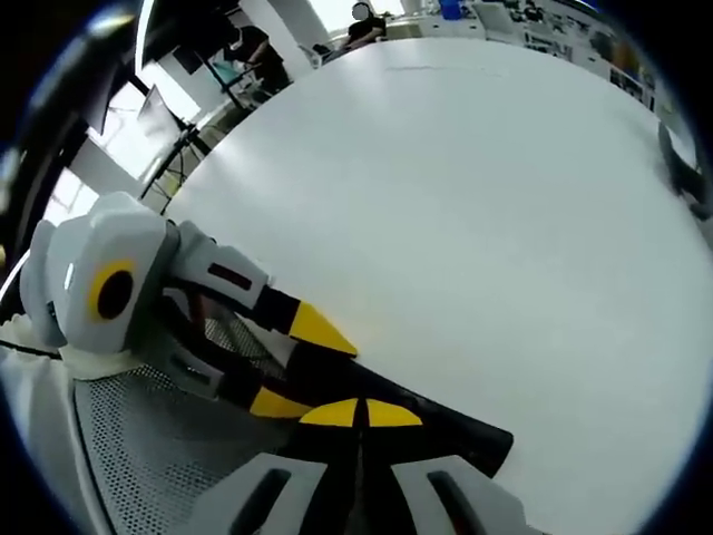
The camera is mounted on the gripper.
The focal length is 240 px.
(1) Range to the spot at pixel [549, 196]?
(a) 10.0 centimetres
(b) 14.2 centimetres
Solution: b
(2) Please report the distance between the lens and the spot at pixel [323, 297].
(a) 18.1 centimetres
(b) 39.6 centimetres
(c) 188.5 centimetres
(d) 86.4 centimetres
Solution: a
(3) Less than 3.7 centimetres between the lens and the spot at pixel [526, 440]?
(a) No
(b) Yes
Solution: a
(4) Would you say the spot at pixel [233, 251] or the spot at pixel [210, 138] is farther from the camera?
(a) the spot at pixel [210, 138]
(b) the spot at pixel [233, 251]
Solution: a
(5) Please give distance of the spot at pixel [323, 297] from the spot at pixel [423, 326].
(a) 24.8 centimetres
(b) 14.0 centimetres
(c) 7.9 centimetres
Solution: c
